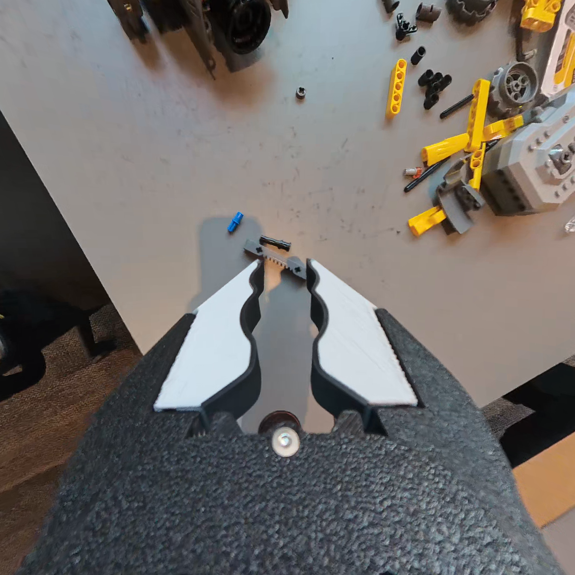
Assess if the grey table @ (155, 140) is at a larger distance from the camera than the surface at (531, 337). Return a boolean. False
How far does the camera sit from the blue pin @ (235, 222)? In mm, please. Roughly 176 millimeters
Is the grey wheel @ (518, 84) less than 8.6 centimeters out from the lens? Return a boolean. False
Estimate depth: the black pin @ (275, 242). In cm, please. Roughly 18.2 centimeters
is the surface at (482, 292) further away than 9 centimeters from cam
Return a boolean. True
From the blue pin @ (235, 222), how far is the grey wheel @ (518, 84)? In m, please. Roughly 0.250 meters
